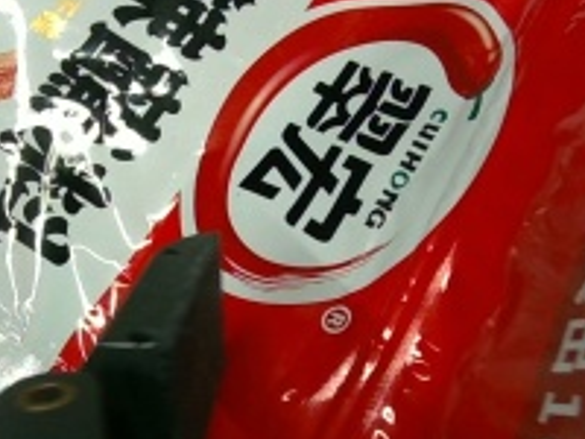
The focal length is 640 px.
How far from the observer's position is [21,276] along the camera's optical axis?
0.13m

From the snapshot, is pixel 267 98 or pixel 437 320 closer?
pixel 437 320

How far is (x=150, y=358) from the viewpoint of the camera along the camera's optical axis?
2.76 inches

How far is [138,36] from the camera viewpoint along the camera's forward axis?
0.15m

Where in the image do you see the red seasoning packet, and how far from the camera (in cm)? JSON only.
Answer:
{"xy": [337, 182], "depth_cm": 13.1}

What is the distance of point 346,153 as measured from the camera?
0.13 metres

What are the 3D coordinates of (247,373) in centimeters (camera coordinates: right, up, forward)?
(-0.7, -2.4, 9.8)

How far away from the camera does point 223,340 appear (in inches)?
3.92

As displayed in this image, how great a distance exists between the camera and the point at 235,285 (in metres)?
0.12

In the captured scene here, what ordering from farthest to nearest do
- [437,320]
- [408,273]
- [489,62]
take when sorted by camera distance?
[489,62], [408,273], [437,320]

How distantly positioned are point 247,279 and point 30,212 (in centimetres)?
4.9

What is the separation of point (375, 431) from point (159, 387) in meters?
0.04

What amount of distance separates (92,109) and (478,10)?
0.292 feet

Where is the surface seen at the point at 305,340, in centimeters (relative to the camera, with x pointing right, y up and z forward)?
(0.3, -2.2, 11.5)

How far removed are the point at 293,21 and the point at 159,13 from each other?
0.03 m

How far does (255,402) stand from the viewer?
0.325ft

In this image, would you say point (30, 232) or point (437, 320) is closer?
point (437, 320)

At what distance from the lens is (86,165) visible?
13.8cm
